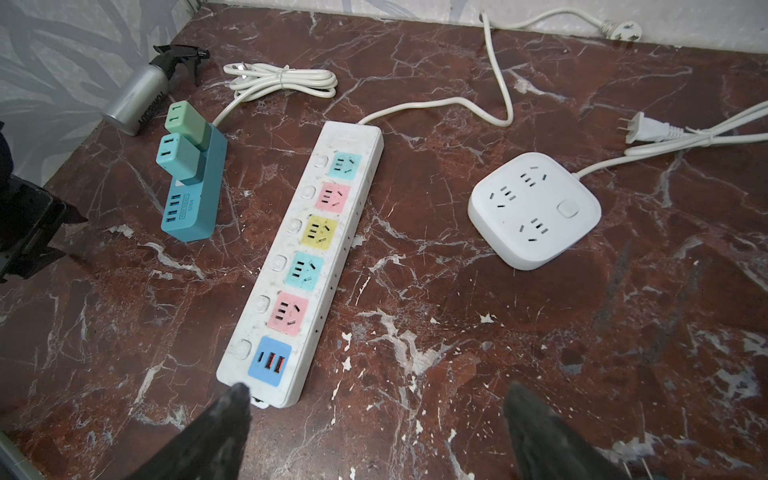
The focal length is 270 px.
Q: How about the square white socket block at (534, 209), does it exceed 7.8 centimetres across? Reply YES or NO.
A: YES.
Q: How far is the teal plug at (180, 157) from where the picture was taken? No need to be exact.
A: 32 centimetres.
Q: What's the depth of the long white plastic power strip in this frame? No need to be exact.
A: 26 centimetres.
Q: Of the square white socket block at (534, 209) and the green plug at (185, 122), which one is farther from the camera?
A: The green plug.
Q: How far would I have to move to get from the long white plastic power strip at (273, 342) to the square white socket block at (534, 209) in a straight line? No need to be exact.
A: 28 centimetres.
